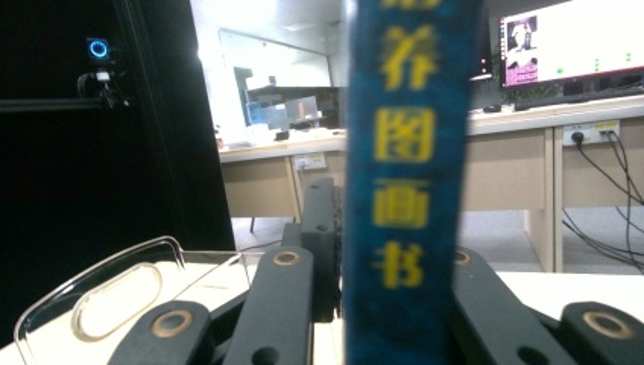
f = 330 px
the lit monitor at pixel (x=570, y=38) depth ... 1.46 m
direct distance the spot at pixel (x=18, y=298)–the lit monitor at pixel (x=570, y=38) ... 2.38 m
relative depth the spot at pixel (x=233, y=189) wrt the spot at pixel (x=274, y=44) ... -2.56 m
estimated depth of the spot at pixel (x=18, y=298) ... 1.09 m
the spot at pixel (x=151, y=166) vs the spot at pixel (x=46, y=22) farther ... the spot at pixel (x=151, y=166)
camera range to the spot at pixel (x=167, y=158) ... 1.46 m
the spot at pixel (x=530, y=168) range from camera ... 1.38 m
